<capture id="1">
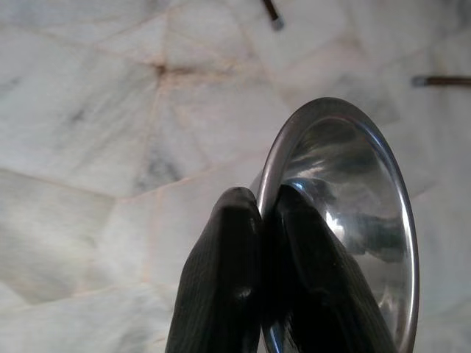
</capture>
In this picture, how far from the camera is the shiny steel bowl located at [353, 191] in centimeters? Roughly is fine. Approximately 16 cm.
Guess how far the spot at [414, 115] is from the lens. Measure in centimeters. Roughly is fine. The spot at [414, 115] sits about 79 cm away.
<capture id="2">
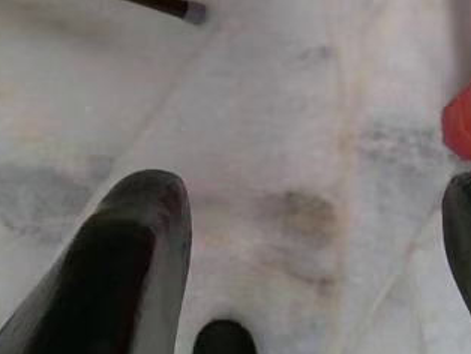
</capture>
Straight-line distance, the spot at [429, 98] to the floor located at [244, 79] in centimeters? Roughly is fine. Approximately 22 cm.
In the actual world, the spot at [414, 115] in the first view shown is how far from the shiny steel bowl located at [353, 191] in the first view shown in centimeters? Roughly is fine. Best guess: 76 cm.
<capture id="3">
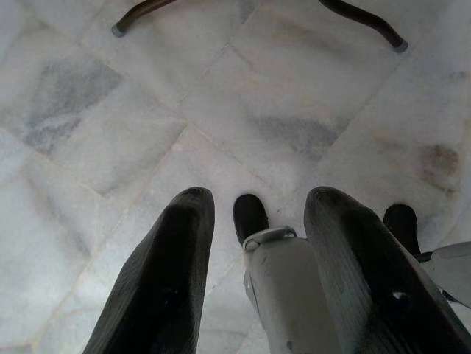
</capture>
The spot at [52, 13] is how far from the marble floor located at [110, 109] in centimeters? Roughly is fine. Looks like 28 cm.
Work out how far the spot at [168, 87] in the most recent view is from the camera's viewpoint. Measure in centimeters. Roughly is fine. Approximately 69 cm.
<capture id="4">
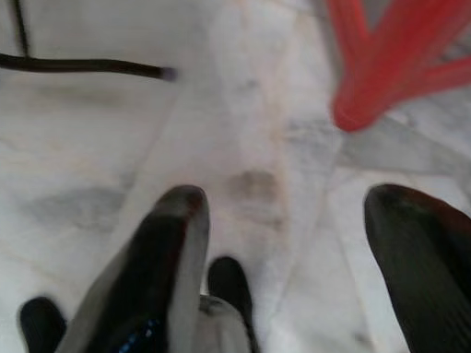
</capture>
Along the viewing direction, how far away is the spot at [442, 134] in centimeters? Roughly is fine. Roughly 68 cm.
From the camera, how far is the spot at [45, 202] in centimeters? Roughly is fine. Its depth is about 68 cm.
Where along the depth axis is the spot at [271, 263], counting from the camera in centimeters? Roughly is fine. I'd estimate 65 cm.
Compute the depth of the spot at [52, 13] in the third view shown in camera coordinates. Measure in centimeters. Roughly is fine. 70 cm.
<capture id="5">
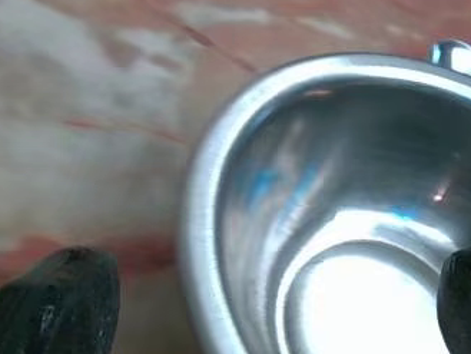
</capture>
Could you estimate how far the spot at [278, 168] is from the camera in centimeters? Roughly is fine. I'd say 15 cm.
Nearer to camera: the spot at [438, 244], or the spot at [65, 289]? The spot at [65, 289] is closer to the camera.
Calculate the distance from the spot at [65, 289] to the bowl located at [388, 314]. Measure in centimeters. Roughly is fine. About 11 cm, straight-line.
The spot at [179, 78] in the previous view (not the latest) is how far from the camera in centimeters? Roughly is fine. The spot at [179, 78] in the previous view (not the latest) sits about 73 cm away.
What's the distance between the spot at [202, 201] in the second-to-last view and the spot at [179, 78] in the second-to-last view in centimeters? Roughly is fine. Just about 67 cm.
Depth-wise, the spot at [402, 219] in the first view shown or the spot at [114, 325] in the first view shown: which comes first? The spot at [402, 219] in the first view shown, by the look of it.
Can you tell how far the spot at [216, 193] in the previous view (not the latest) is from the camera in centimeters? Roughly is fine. That's 67 cm.
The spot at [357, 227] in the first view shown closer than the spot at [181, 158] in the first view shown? yes
